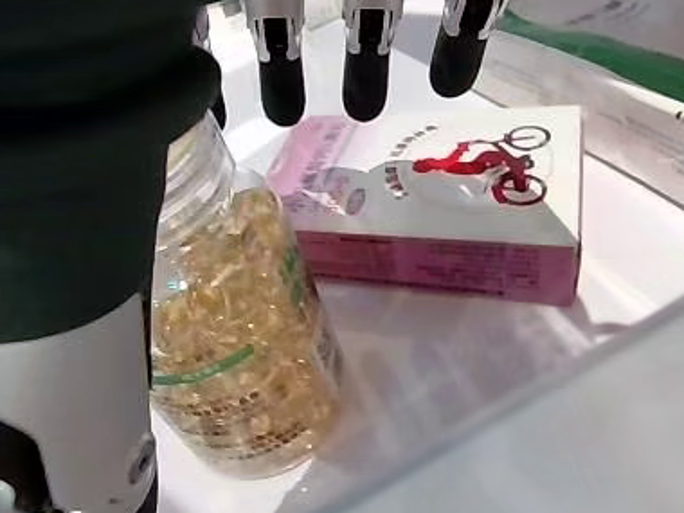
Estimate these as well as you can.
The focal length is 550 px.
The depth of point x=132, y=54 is 4.8 cm.
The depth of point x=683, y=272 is 17.7 cm.
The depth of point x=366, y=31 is 12.1 cm.
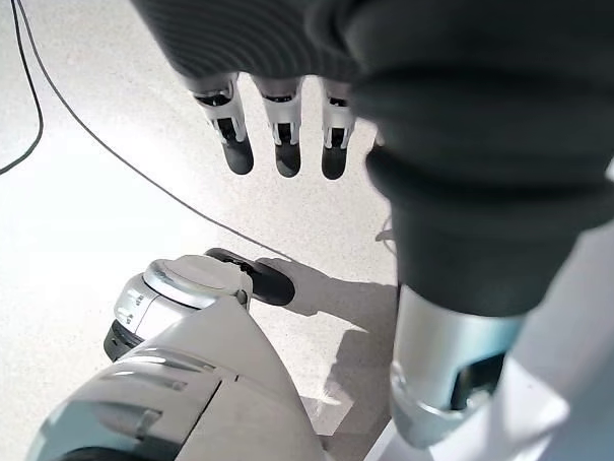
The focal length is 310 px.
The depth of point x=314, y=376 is 64.5 cm.
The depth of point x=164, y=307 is 23.3 cm.
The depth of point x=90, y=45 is 58.7 cm.
